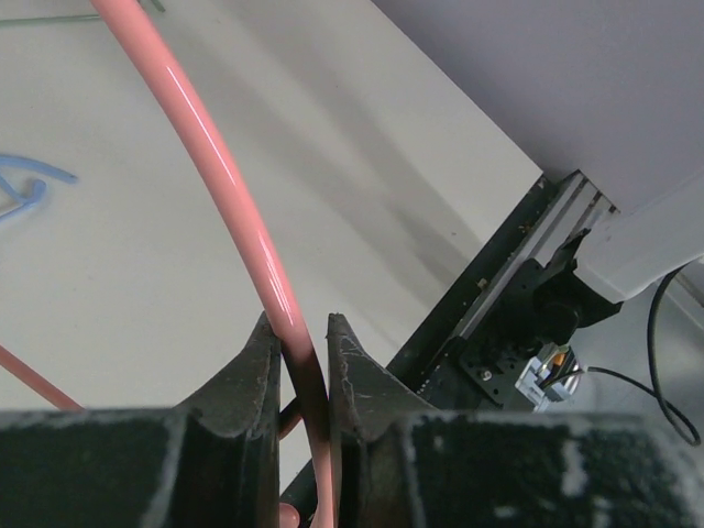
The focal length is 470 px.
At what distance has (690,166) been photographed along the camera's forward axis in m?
0.66

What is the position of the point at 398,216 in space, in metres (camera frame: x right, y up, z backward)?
(0.055, 0.058, -0.582)

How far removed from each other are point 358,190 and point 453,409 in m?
0.27

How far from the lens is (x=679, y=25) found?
578 mm

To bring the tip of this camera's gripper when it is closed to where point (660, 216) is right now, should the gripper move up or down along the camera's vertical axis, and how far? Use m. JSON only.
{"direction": "up", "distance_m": 0.055}

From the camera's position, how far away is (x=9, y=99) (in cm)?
43.9

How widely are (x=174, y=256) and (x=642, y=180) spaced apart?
65.3 cm

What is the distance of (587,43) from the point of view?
2.104 ft

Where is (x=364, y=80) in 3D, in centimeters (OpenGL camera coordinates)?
(1.6, 25.0, -64.9)

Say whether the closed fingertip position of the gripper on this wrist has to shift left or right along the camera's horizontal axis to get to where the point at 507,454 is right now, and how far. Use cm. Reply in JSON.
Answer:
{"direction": "right", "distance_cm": 2.5}

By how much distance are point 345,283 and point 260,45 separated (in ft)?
1.09

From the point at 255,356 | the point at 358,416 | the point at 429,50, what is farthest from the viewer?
the point at 429,50

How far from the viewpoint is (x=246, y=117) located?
21.51 inches

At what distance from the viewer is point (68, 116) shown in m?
0.46

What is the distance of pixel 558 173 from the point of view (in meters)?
0.77

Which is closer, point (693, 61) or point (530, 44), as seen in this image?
point (693, 61)

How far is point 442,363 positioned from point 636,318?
0.33 meters

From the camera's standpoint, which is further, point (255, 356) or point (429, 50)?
point (429, 50)

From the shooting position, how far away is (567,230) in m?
0.69

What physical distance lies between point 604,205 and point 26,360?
0.77 metres

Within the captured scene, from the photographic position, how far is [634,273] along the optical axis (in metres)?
0.41

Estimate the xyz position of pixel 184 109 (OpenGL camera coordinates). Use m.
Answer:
(-0.036, 0.033, -0.099)

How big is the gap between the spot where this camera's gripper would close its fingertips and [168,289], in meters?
0.33

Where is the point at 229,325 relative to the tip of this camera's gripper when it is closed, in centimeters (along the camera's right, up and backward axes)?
(-10.5, -4.0, -29.8)

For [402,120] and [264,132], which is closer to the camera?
[264,132]

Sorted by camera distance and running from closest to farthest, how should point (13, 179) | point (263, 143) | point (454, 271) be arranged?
point (13, 179) → point (263, 143) → point (454, 271)

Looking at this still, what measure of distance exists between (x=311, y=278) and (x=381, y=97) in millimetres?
296
